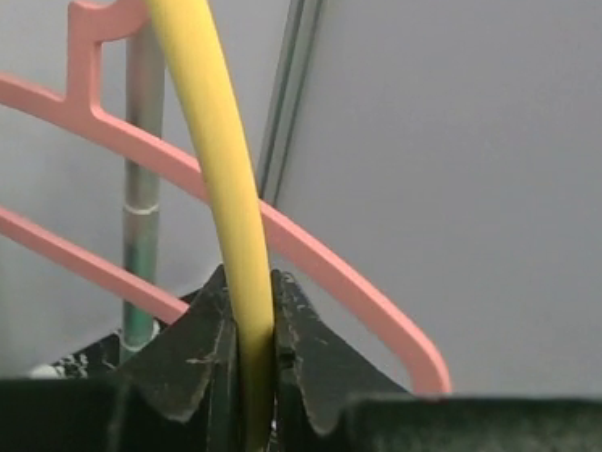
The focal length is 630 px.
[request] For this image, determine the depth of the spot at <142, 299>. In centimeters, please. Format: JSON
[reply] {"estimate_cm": 36.8}
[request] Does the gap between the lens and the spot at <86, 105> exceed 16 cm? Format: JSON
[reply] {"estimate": true}
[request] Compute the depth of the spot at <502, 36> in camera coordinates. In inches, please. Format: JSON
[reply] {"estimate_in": 23.8}
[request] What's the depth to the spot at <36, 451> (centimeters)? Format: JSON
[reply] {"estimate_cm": 3.3}
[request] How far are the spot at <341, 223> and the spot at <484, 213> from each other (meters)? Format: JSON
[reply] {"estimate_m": 0.200}
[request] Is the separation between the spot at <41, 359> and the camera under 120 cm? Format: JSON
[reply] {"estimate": true}
